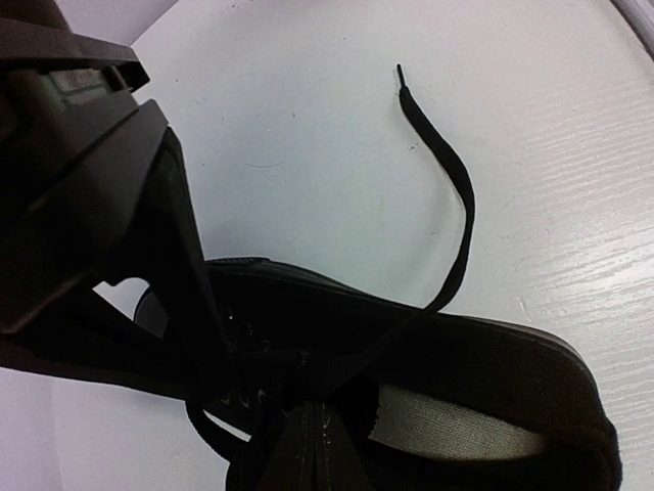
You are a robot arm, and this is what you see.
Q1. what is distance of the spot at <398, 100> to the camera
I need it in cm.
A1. 18.4 centimetres

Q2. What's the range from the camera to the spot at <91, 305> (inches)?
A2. 3.3 inches

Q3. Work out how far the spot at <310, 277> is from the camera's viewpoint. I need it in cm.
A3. 17.2 centimetres

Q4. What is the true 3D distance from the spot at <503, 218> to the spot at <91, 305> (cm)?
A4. 16.0 centimetres

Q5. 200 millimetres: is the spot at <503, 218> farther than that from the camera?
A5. nope

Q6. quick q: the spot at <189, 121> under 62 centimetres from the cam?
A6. yep

